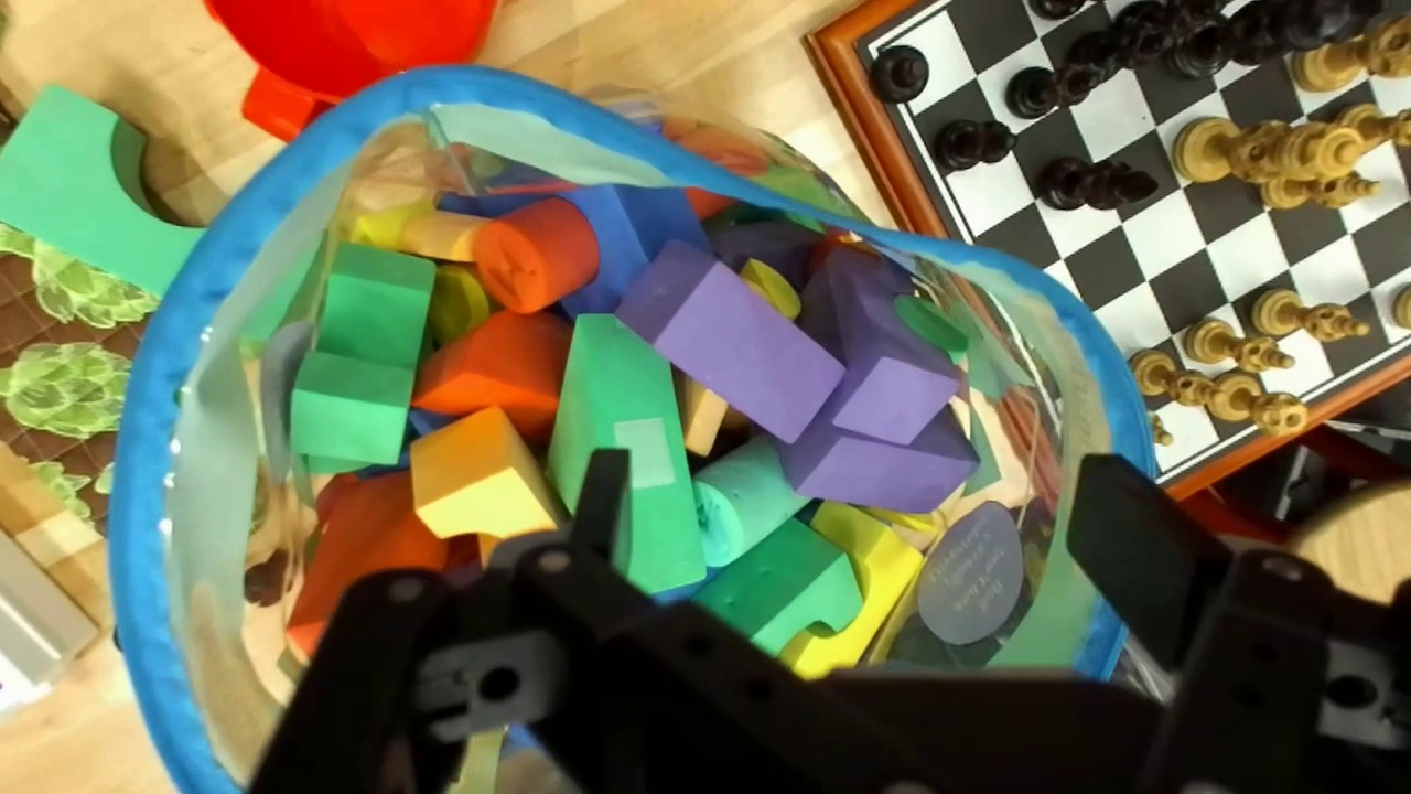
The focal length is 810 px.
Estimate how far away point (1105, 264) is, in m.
0.478
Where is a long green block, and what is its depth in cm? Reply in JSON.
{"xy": [620, 393], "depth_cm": 30.0}
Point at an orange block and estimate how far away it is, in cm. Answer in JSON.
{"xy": [497, 367], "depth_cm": 29.8}
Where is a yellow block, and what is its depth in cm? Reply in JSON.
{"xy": [820, 652], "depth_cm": 34.5}
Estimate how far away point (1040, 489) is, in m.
0.282
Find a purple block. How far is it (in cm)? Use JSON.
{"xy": [692, 310], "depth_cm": 27.1}
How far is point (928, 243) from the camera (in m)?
0.192
